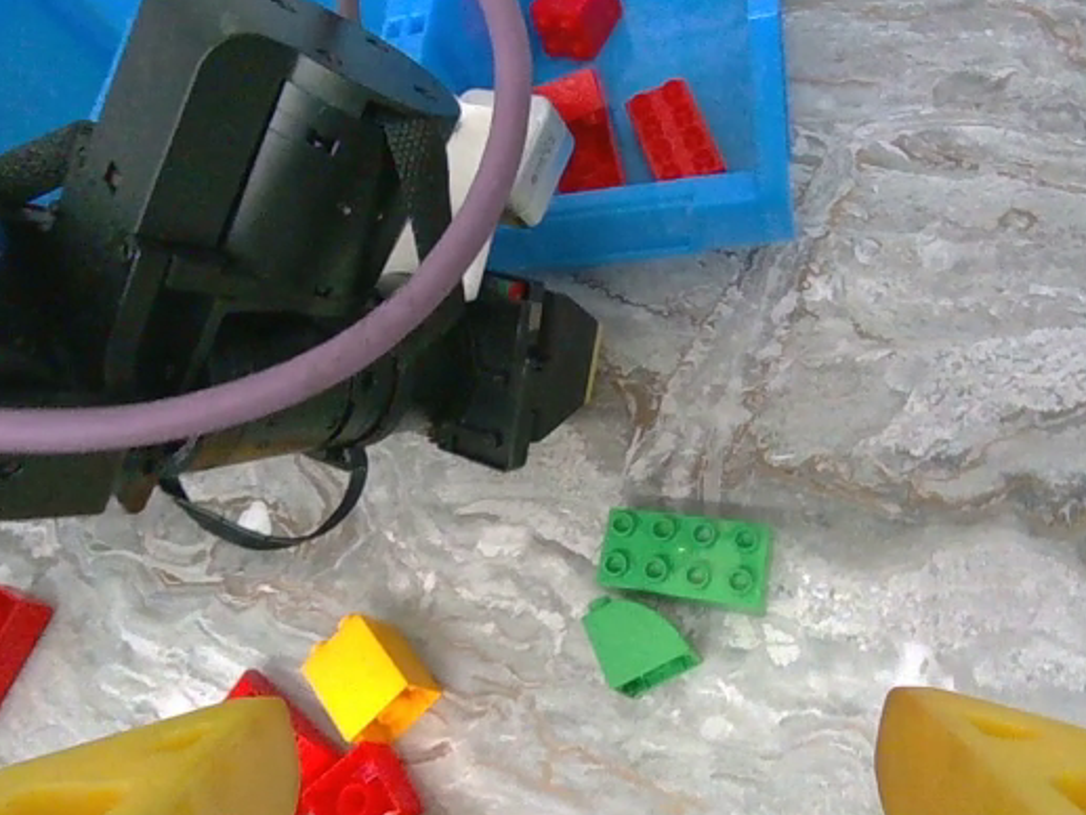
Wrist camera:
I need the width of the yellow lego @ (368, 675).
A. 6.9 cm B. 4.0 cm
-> B.
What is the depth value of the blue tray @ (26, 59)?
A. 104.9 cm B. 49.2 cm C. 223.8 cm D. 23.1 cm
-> B.
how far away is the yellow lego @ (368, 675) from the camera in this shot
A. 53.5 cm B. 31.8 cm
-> B.
